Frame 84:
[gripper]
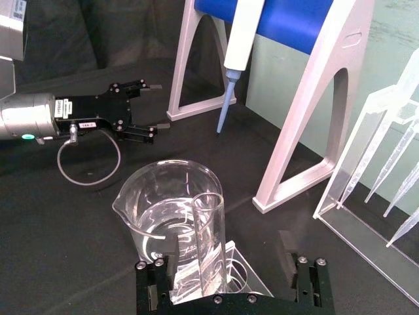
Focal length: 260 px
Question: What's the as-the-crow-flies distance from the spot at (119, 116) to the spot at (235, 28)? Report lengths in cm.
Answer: 18.8

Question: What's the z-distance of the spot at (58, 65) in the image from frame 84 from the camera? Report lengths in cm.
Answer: 68.0

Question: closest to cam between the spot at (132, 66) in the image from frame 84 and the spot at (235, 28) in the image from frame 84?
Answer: spot at (235, 28) in the image from frame 84

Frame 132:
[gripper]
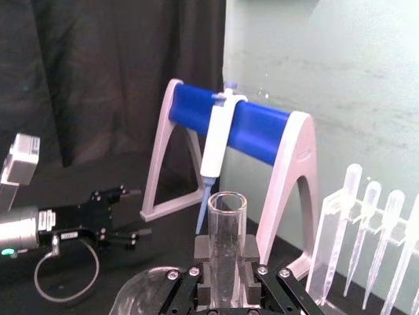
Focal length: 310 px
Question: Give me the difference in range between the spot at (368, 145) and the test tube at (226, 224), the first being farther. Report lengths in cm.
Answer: 57.3

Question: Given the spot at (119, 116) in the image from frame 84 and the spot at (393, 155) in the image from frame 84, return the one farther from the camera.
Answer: spot at (119, 116) in the image from frame 84

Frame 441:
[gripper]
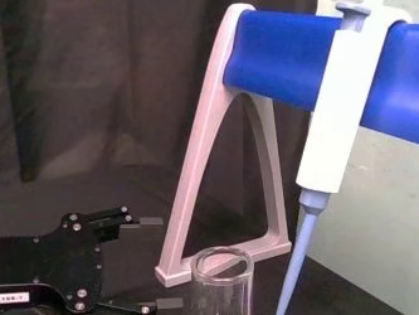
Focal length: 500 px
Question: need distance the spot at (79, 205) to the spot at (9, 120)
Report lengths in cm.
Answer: 16.2

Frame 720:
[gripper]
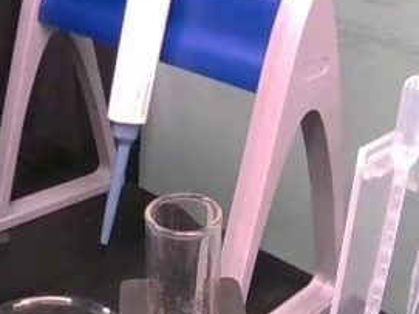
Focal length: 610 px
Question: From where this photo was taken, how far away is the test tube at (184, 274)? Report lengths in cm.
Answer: 14.0

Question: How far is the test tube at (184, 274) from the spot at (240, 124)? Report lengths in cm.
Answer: 81.8

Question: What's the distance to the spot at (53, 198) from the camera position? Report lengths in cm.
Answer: 63.3

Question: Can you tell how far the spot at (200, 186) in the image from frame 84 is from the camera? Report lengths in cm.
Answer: 27.5

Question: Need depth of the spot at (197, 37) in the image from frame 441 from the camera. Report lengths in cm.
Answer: 80.7

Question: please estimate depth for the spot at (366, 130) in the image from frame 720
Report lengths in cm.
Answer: 82.1

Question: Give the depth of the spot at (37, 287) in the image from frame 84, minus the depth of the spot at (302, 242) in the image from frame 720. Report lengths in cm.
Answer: -66.0

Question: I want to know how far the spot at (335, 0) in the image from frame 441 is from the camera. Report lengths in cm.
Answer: 84.2

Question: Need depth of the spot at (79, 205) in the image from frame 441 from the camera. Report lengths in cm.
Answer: 68.4

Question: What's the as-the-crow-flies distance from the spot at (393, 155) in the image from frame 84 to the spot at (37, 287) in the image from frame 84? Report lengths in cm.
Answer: 40.8

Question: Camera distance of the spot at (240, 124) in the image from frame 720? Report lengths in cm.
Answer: 95.3

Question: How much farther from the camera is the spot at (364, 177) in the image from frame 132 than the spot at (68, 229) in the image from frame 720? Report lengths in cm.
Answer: 13.6

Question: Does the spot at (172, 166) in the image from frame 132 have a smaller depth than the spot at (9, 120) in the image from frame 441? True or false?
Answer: false

